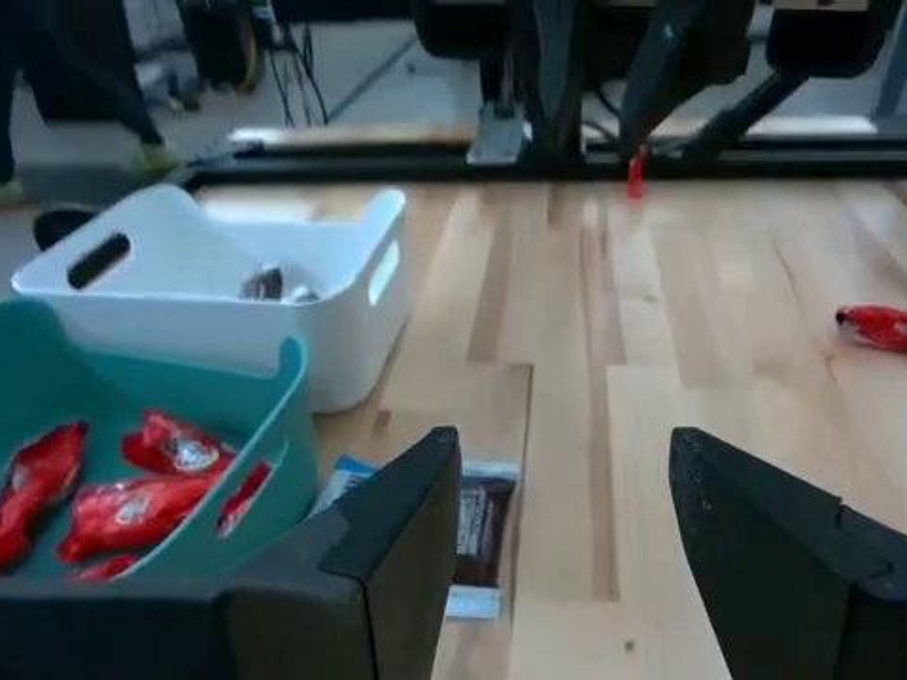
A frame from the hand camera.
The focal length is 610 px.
Would you say the white basket at x=135, y=312 is less than 12 cm from the gripper's fingertips?
no

Is the tool tip left of the teal basket at x=0, y=380?
no

How far past the fingertips, in the pointing direction, is the teal basket at x=0, y=380 (centimetres)? Reply in plain English.
Something like 19.3 cm.

